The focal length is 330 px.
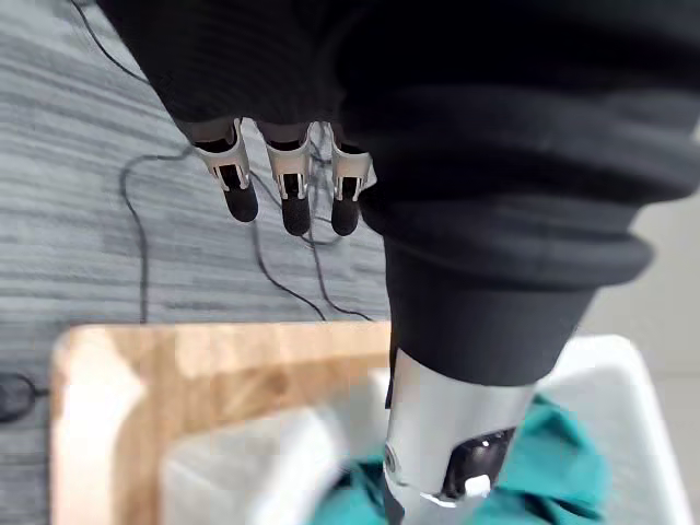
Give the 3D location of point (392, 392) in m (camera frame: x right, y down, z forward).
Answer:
(0.009, 0.031, 0.084)

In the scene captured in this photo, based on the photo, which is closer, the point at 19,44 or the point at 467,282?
the point at 467,282

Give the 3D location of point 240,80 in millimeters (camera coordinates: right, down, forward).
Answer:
(-23, -38, 65)

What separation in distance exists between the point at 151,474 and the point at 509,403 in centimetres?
14.7

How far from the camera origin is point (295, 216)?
0.16 metres

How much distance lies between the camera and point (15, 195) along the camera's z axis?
490 mm

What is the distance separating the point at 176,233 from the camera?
0.62 meters

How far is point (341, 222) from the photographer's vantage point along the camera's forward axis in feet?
0.53

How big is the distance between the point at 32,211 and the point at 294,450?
2.097 feet

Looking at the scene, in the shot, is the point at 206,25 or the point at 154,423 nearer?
the point at 206,25

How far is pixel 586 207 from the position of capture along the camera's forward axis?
50mm

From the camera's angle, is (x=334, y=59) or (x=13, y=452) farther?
(x=13, y=452)

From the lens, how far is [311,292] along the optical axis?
767mm

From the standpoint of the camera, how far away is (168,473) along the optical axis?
134 millimetres

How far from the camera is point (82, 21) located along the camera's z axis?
61.3cm

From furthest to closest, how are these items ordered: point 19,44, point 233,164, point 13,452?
point 19,44
point 13,452
point 233,164

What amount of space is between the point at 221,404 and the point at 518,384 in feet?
0.47

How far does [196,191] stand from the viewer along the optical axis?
2.197 ft

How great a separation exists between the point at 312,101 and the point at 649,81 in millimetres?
54

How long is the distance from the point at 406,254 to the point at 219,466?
10.6 centimetres

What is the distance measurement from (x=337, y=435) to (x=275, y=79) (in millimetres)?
97

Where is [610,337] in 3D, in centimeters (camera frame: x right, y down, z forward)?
(13.0, 3.3, 17.0)

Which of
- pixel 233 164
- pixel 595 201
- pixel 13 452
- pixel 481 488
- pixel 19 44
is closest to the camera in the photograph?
pixel 595 201
